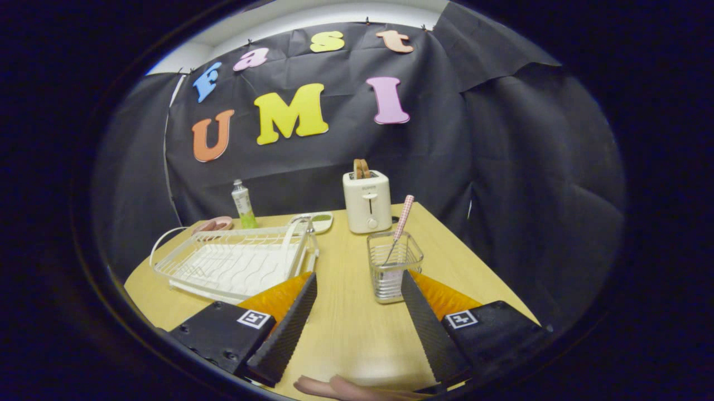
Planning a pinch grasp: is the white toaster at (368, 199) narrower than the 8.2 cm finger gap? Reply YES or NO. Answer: NO
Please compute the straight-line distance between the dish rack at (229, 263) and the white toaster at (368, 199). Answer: I get 0.417 m.
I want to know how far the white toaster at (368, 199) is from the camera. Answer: It's 0.468 m away.
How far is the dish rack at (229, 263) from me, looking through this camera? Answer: That's 0.333 m.
